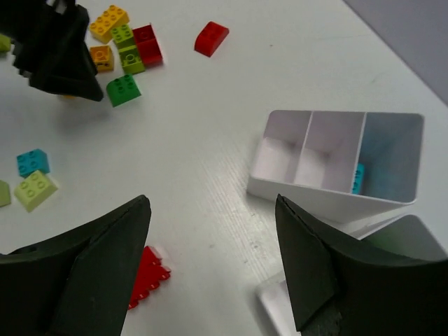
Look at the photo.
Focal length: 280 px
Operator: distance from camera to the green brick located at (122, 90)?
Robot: That's 40.7 centimetres.
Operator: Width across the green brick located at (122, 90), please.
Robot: My estimate is 4.6 centimetres.
